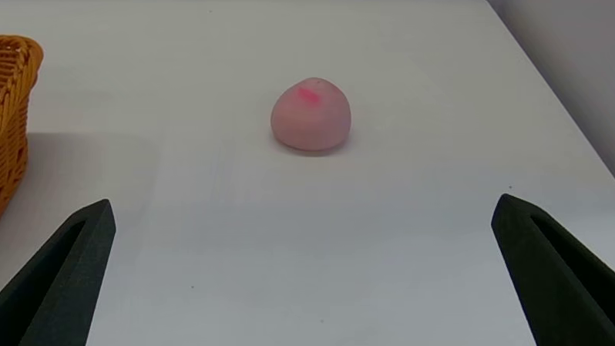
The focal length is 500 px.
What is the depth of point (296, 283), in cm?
30.7
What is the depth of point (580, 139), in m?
0.41
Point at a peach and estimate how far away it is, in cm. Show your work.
Position in the image: (310, 114)
Edges: (270, 115), (351, 115)
Size in the image = 351 - 270 = 81 px
Physical size ≈ 6.3 cm
Depth = focal length * physical size / size in the image = 500 * 6.3 / 81 = 38.9 cm
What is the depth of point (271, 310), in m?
0.29
